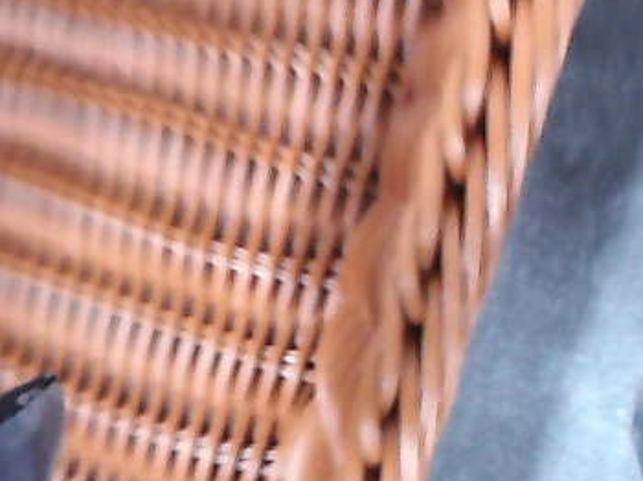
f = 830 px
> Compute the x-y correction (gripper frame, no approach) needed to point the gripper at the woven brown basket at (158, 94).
left by 4.8 cm, up by 3.4 cm
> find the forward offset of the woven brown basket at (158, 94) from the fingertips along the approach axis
7.4 cm
